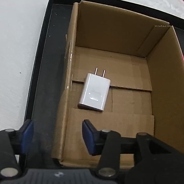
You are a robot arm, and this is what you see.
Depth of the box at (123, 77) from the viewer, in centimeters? 26.0 cm
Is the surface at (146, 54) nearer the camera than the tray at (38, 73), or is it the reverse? The tray at (38, 73)
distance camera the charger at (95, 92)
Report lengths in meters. 0.220 m
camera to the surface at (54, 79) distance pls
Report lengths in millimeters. 243 mm
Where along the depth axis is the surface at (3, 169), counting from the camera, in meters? 0.057 m
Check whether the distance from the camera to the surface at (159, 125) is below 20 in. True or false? True
